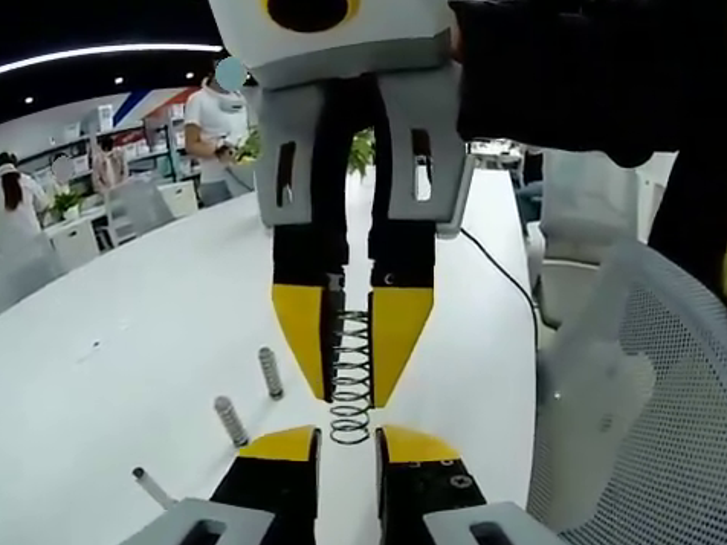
[request] For the point at (287, 405) and the point at (275, 197), whose distance to the camera is larger?
[reply] The point at (287, 405).
[request] Depth to the point at (480, 206), please. No need to be exact.
[reply] About 94 cm.
[request] What depth does the camera see the point at (361, 390) at? No need to be exact.
[reply] About 11 cm.
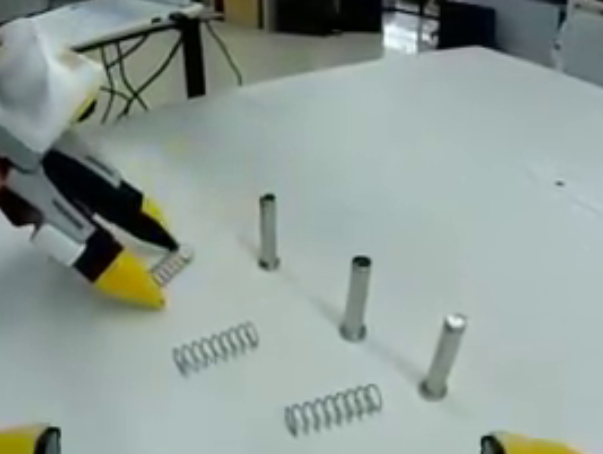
[request] For the pins @ (355, 297) and the point at (407, 125), whose distance to the camera is larger?
[reply] The point at (407, 125).
[request] Depth to the point at (448, 211), please. No need to be exact.
[reply] About 44 cm.
[request] What depth does the camera see the point at (30, 385) at? No need to be exact.
[reply] About 25 cm.
